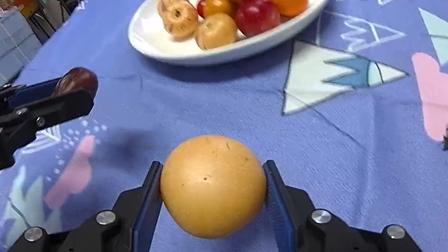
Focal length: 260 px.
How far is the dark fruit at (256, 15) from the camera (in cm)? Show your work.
Actual size ≈ 4.1 cm
Edge pixels: (236, 24), (277, 7)
Apparent size = √((277 − 236)² + (24 − 7)²) = 44 px
Distance = focal length × actual size / apparent size = 260 × 4.1 / 44 = 24.2 cm
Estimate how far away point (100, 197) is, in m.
0.20
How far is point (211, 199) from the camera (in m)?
0.10
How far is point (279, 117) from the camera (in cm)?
19.0
